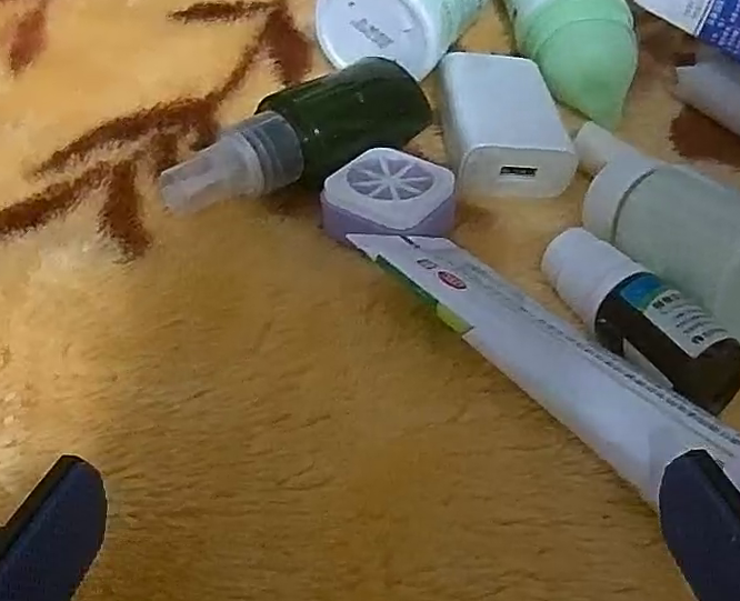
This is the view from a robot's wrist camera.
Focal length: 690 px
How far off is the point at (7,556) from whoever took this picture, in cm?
7.7
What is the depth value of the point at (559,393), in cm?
13.1
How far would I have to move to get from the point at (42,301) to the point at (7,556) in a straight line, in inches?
3.4
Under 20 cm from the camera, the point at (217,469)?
Yes.
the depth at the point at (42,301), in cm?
15.1
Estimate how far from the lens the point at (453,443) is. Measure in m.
0.139
